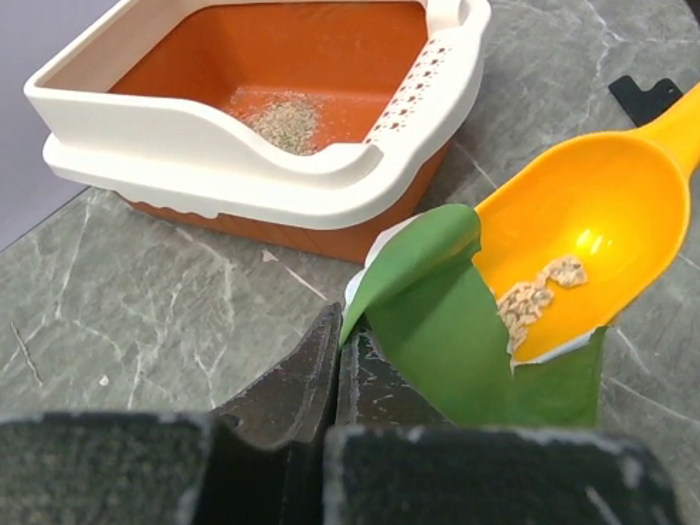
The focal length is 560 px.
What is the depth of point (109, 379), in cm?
47.6
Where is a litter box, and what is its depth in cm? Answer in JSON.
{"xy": [316, 43], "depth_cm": 60.3}
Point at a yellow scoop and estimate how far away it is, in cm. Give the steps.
Position in the image: (602, 199)
Opposite edges: (590, 135), (679, 247)
Span in the image = √((679 − 590)² + (247 − 135)²) = 143 px
Actual span ≈ 4.9 cm
Distance = focal length × actual span ÷ span in the image = 560 × 4.9 ÷ 143 = 19.2 cm
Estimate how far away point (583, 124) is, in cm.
51.6
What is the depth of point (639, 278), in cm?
19.3
